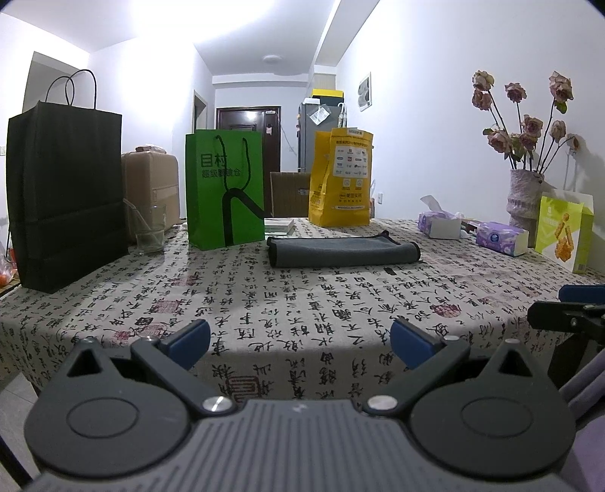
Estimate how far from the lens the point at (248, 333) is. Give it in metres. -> roughly 0.295 m
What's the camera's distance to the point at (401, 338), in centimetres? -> roughly 12.9 cm
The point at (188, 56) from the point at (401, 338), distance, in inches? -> roughly 156.8 in
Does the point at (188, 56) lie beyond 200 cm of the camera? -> yes
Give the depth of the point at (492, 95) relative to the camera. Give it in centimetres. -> roughly 84.0 cm
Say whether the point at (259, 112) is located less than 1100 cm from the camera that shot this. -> yes
